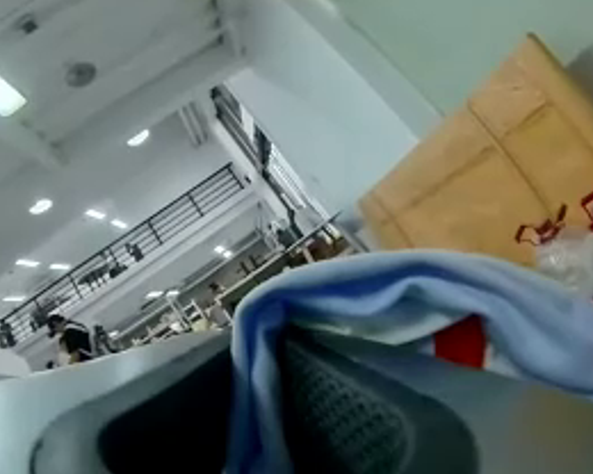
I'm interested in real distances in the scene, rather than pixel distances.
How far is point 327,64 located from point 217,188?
108.60 inches

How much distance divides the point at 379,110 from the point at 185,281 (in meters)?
3.452

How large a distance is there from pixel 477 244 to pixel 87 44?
9.844 feet

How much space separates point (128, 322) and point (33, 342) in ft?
7.163

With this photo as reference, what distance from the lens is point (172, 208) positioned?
445.2cm

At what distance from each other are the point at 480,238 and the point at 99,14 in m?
2.890

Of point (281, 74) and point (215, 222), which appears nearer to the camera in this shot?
point (281, 74)

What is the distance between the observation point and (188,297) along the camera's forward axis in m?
4.449

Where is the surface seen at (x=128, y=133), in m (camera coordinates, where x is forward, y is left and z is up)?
(2.889, 1.590, 0.940)

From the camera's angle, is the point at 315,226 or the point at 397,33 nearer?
the point at 397,33

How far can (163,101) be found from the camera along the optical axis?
292.0 cm

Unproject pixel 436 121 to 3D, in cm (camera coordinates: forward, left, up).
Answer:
(186.2, -83.1, 63.8)

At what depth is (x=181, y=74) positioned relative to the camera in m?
2.956

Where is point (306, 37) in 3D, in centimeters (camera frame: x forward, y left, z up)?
(204.1, -9.5, 132.7)

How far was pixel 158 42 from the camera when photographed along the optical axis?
2.491m

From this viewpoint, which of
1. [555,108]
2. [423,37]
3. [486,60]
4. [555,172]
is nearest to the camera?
[555,108]

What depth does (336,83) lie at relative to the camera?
85.09 inches

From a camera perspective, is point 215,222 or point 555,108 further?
point 215,222

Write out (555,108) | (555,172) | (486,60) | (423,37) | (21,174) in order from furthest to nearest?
(21,174) > (423,37) > (486,60) > (555,172) > (555,108)

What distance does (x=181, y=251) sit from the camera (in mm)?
4434

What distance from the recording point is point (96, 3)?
1.750 meters

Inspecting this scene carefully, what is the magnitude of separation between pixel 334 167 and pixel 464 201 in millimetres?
1555

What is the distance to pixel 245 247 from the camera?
14.660 feet
